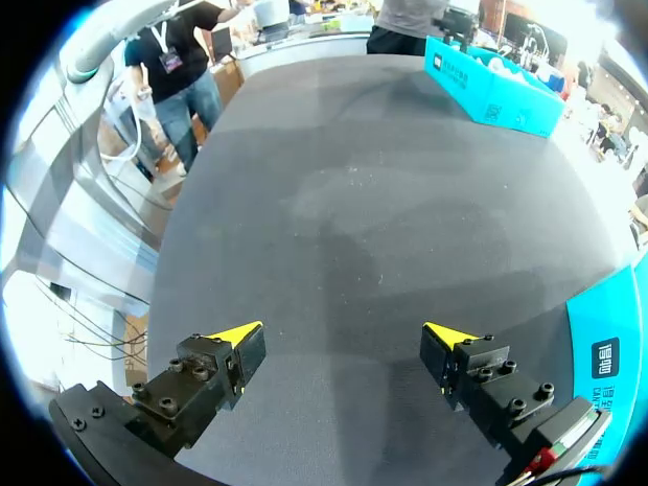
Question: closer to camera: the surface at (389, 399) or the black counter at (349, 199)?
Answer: the surface at (389, 399)

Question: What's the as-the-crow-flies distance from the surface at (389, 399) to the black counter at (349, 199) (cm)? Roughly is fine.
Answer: 25cm

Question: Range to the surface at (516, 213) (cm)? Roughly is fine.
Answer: 24cm

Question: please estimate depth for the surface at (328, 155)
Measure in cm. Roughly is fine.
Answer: 34cm

